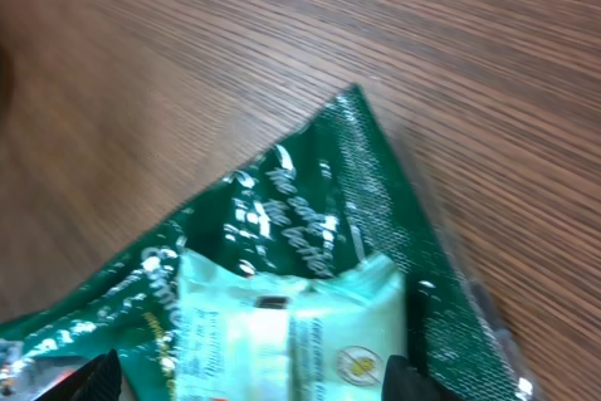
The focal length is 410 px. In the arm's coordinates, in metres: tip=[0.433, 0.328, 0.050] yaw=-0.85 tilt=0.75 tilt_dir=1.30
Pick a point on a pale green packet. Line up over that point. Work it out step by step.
Pale green packet: at (289, 341)
Where the gripper would land: (282, 363)
Error right in the image ≈ 0.002 m
Error up in the image ≈ 0.006 m
Image right, in the arm's axes = (cos(yaw), sin(yaw)) = (cos(-0.85), sin(-0.85)) = (0.660, -0.751)
Image up, in the arm's axes = (-sin(yaw), cos(yaw)) = (0.751, 0.660)
Move = error right × image right + error up × image up = 0.002 × (0.660, -0.751) + 0.006 × (0.751, 0.660) = (0.006, 0.002) m
Target = tip + move = (0.433, 0.328) + (0.006, 0.002) = (0.439, 0.330) m
Length of the move = √(0.006² + 0.002²) = 0.006 m
Lined up before the move (within 0.02 m)? 0.006 < 0.02, so yes
